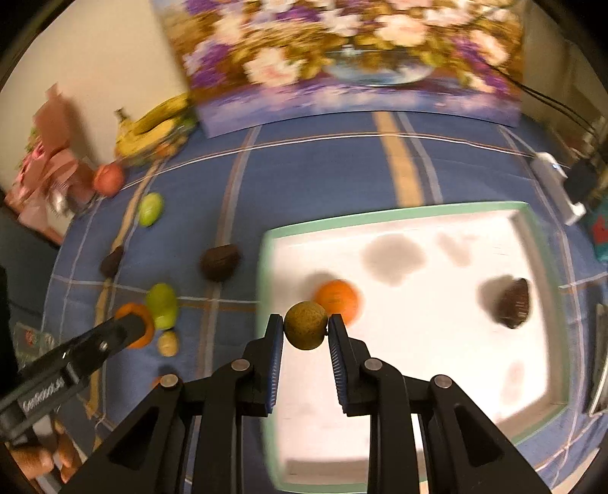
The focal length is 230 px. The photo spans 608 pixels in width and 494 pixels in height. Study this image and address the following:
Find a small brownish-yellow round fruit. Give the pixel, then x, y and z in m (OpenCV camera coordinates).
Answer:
(306, 325), at (0.002, 0.031, 0.110)

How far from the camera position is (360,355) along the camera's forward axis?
0.084m

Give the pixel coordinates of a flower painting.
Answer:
[342,57]

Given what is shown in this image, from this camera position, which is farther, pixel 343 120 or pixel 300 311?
pixel 343 120

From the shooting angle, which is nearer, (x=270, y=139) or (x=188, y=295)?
(x=188, y=295)

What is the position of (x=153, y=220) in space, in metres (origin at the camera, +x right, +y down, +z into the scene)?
(-0.218, -0.059, 0.286)

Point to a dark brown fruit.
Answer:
(513, 304)

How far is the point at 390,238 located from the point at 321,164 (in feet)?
0.406

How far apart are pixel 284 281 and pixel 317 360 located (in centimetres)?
7.7

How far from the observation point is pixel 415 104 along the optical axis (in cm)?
27.1

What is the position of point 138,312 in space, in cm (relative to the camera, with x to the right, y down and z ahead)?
(-11.3, 3.6, 12.8)

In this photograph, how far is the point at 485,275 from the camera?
0.172m

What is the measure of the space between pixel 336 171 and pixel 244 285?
162 millimetres

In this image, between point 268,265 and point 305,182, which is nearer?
point 268,265

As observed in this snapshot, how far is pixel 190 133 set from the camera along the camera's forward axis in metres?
0.379

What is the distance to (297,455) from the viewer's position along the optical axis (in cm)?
14.7

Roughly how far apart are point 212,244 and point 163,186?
0.609 feet

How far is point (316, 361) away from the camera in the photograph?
17.9cm

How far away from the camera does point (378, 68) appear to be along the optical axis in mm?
238

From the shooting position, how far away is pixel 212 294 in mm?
227
